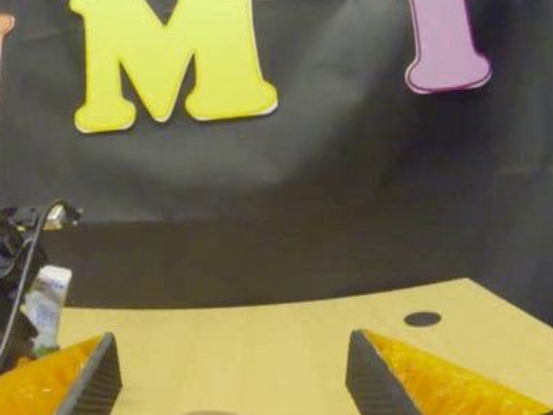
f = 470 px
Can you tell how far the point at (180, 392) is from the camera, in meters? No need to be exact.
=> 0.49 m.
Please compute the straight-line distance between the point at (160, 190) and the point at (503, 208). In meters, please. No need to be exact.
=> 0.58 m.
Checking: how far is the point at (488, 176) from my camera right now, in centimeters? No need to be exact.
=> 70 cm.
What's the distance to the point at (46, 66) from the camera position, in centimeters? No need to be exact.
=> 74 cm.
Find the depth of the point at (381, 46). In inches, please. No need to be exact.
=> 26 in.
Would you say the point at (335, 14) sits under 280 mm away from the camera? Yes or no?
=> No.
